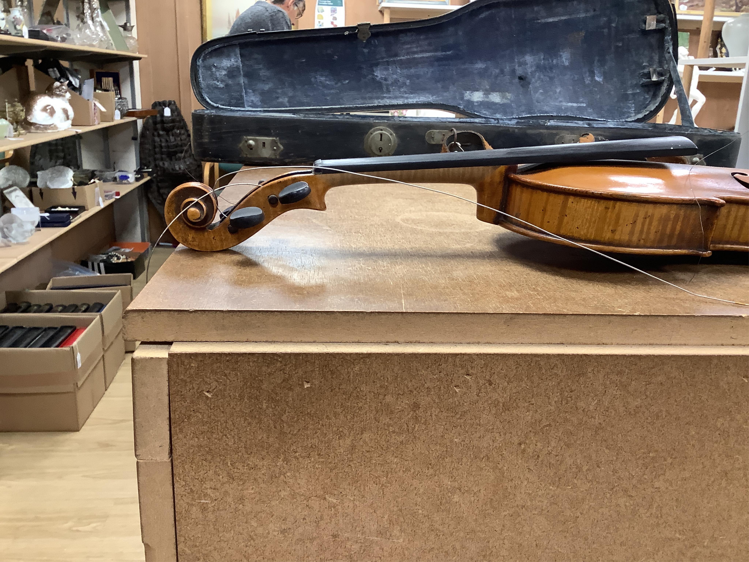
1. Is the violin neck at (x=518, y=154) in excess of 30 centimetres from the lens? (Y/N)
Y
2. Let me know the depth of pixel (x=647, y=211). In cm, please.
around 54.5 centimetres
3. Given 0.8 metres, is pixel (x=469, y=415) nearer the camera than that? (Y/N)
Y
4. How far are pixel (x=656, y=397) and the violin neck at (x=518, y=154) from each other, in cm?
around 18.7 centimetres
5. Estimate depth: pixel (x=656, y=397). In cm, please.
around 53.5 centimetres
